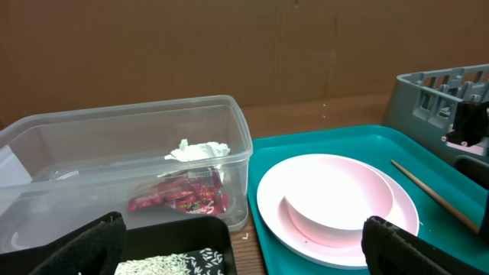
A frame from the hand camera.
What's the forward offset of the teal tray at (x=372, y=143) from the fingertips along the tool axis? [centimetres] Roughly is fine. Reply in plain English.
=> The remaining forward travel before the fingers are even with the teal tray at (x=372, y=143) is 33 centimetres.
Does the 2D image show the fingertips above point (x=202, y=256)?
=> Yes.
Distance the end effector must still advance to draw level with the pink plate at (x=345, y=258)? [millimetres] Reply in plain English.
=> The gripper's remaining advance to be level with the pink plate at (x=345, y=258) is 98 millimetres.
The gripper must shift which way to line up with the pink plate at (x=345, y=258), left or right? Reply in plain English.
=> In this image, the pink plate at (x=345, y=258) sits on the gripper's right.
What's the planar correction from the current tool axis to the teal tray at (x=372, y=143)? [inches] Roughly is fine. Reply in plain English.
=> The in-plane displacement from the gripper axis to the teal tray at (x=372, y=143) amounts to 9 inches right and 5 inches down.
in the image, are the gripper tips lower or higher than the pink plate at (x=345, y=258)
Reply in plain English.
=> In the image, the gripper tips appear higher than the pink plate at (x=345, y=258).
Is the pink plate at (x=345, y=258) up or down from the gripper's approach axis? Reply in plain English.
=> In the tool frame, pointing straight at the pink plate at (x=345, y=258) requires the gripper to move down.
